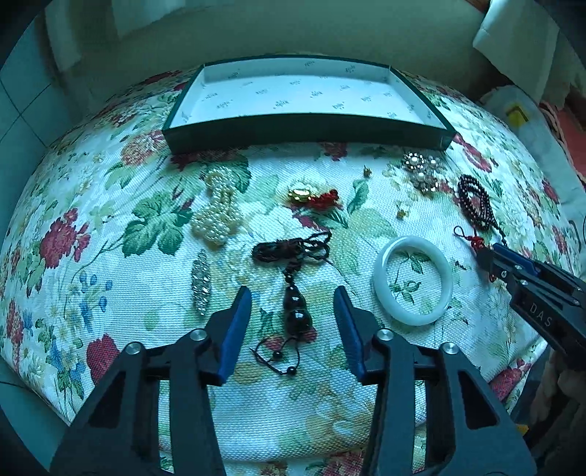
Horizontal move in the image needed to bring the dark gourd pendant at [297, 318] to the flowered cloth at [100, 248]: left.
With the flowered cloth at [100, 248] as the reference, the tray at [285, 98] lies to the right in the picture.
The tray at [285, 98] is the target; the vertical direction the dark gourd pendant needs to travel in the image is up.
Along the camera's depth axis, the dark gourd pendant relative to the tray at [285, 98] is closer.
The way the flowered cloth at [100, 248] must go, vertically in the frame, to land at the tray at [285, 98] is up.
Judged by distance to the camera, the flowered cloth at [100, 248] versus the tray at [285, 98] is closer.
